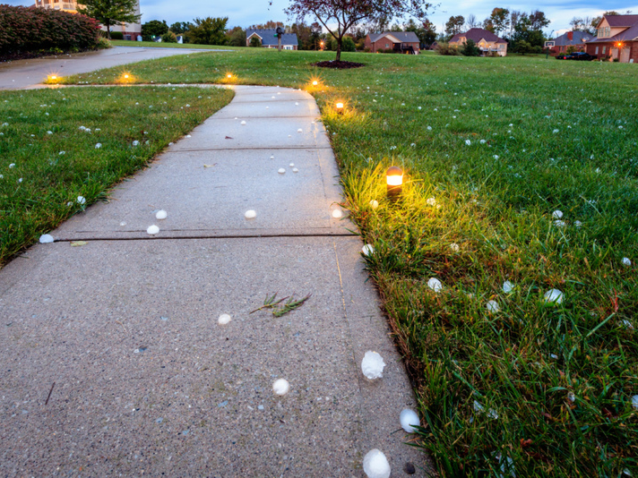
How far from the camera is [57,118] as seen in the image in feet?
16.2

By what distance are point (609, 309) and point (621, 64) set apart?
2413 centimetres

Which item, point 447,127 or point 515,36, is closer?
point 447,127

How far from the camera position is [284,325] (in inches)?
61.1

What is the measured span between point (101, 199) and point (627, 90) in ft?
32.8

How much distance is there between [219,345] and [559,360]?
48.1 inches

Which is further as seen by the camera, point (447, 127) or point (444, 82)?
point (444, 82)

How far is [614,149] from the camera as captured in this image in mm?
3701

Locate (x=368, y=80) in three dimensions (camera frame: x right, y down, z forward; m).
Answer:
(1.31, -4.20, 10.14)

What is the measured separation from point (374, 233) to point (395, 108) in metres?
4.44

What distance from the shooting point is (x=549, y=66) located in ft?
49.0

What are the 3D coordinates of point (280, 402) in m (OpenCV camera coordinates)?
(-0.13, 0.53, 1.23)

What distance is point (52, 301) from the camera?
5.48 feet

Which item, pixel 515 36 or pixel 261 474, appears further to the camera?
pixel 515 36

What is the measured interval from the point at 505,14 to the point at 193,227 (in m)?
95.7

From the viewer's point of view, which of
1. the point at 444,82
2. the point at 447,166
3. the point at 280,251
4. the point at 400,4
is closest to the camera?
the point at 280,251

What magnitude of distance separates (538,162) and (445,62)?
616 inches

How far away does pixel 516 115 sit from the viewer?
5.46 meters

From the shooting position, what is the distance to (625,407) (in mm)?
1150

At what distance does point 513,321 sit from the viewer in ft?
4.92

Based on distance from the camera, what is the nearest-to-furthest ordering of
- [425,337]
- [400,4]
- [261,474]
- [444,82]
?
[261,474] < [425,337] < [444,82] < [400,4]

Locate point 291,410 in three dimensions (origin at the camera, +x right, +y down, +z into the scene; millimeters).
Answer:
(-87, 542, 1208)

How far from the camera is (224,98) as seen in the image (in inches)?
279
